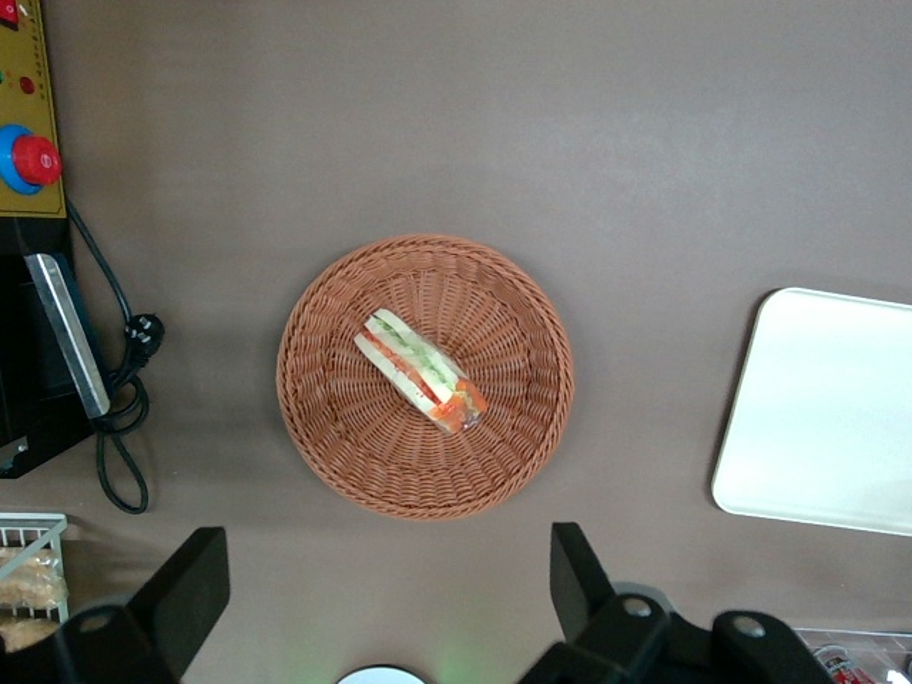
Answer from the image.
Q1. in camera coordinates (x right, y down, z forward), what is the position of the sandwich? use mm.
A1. [-37, 23, 494]

